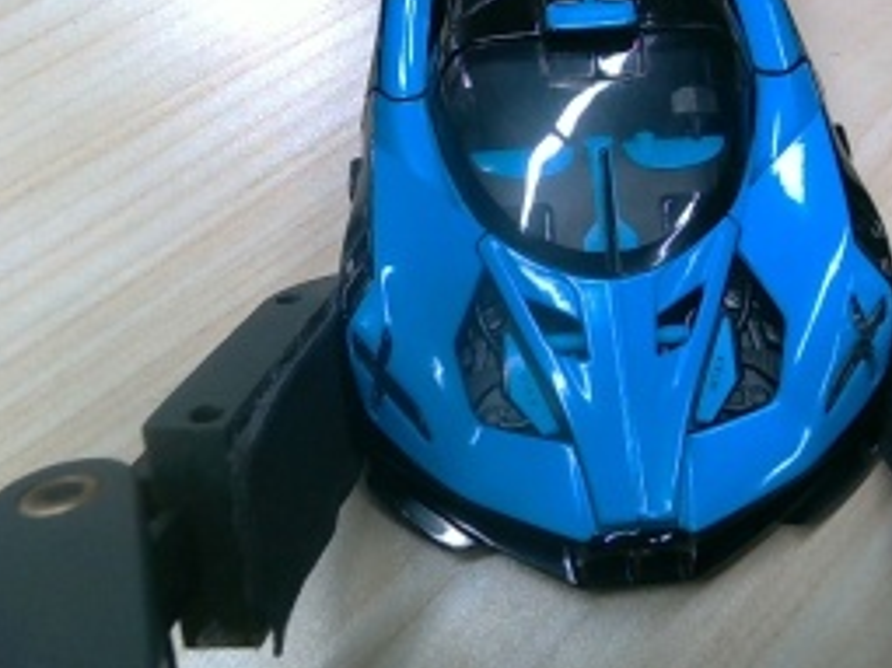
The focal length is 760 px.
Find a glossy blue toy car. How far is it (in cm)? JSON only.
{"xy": [613, 281], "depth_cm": 8.2}
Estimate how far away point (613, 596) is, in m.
0.096
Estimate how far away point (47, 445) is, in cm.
10.9
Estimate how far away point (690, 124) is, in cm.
8.9
